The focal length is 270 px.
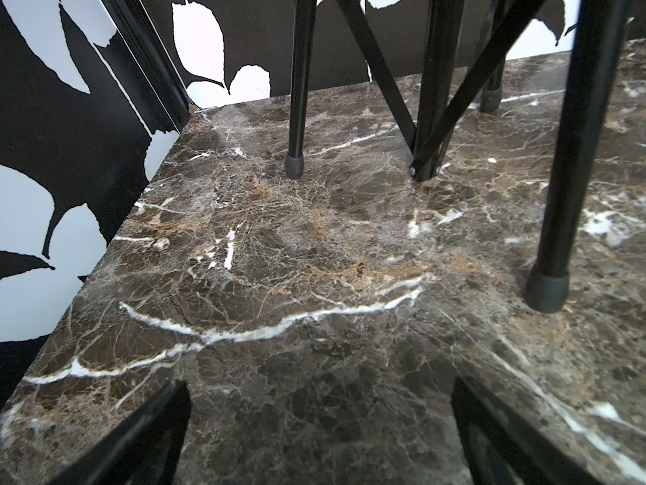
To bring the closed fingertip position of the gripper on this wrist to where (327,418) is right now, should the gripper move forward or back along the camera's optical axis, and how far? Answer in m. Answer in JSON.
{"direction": "forward", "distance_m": 0.049}

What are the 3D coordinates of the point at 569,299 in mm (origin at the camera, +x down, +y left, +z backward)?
(30, -141, -160)

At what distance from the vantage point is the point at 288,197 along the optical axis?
0.830 ft

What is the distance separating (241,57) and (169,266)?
29.8 cm

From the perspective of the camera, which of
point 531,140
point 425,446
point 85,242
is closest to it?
point 425,446

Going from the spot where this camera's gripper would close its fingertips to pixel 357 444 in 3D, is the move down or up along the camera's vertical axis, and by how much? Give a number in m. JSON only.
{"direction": "down", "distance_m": 0.045}

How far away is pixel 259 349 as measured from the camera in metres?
0.173

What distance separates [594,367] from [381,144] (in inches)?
8.55

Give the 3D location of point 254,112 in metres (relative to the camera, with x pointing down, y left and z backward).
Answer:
(-0.167, 0.094, -0.366)

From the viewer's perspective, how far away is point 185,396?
0.096 metres

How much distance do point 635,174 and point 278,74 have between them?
0.385m

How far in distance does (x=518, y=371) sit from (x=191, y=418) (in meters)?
0.179

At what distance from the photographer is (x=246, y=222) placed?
242 millimetres

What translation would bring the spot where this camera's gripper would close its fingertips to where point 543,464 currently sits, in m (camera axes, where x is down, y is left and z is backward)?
(-0.003, -0.050, 0.035)

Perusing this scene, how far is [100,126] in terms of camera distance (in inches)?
12.04

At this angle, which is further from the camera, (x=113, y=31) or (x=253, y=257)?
(x=113, y=31)

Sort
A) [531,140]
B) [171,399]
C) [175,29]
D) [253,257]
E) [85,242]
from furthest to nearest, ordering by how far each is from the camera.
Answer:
1. [175,29]
2. [85,242]
3. [531,140]
4. [253,257]
5. [171,399]

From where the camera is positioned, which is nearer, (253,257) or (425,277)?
(425,277)

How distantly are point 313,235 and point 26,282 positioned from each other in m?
0.262

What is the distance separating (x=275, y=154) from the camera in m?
0.299

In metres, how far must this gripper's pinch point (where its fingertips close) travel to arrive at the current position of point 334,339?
0.073

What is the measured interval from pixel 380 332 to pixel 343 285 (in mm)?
38

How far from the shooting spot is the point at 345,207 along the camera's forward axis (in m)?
0.233

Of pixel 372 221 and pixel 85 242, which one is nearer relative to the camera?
pixel 372 221

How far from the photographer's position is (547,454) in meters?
0.063

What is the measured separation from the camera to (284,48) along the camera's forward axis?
1.174 ft

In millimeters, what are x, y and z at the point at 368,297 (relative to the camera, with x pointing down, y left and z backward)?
(34, -30, -181)
